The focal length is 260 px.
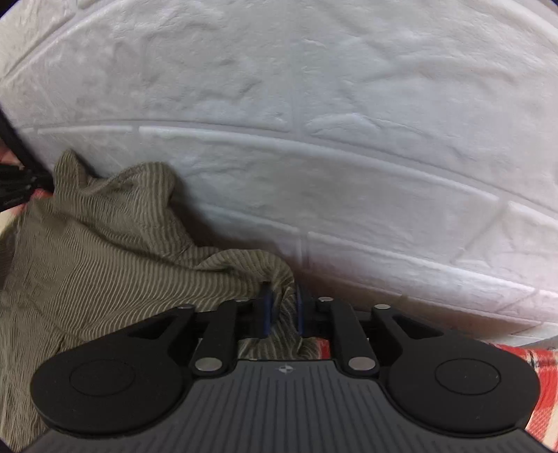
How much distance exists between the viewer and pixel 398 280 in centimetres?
13.1

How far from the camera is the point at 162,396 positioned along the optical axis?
0.042 metres

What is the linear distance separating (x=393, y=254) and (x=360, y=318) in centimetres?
5.1

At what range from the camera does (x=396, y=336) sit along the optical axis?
0.063 m

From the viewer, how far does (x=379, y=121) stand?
0.264ft

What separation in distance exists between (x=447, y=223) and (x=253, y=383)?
0.326 feet

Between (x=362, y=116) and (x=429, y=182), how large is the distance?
3.7 centimetres

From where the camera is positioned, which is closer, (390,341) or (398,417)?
(398,417)

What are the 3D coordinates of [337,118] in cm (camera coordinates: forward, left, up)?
(8.7, -2.1, 4.1)

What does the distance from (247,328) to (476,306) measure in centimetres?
13.5

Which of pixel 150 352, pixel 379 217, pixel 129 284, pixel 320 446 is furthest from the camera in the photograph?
pixel 129 284

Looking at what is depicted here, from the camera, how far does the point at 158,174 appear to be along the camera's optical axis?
0.447 feet

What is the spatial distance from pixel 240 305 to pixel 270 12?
105 millimetres

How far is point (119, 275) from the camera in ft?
0.489

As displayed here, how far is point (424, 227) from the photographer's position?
0.104 metres

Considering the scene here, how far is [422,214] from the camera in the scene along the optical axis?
10.0 centimetres

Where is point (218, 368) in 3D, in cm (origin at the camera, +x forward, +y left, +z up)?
(5.4, 1.4, -3.2)

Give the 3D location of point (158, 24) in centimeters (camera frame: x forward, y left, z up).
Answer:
(7.4, 5.0, 8.6)

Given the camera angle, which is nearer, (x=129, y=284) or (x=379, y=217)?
(x=379, y=217)

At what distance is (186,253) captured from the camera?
14.7cm

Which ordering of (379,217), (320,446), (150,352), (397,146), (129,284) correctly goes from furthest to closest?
(129,284)
(379,217)
(397,146)
(150,352)
(320,446)

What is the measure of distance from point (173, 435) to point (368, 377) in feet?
0.142
